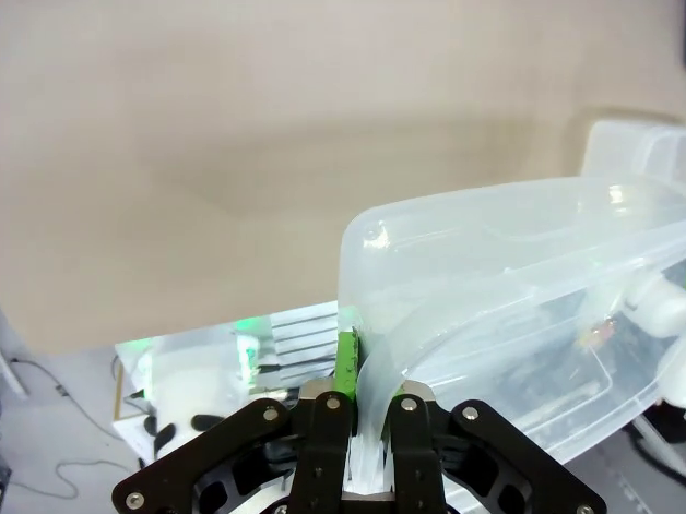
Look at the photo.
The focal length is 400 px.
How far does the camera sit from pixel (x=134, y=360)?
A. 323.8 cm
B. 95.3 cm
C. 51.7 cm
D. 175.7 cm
C
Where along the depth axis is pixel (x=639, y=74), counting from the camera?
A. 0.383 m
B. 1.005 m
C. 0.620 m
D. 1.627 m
A
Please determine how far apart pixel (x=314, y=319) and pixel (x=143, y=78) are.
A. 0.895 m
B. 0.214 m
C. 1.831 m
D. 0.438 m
D
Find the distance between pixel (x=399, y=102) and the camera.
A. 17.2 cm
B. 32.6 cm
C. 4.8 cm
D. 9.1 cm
B
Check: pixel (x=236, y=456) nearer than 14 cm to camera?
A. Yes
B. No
A
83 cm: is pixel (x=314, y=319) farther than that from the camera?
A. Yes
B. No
B
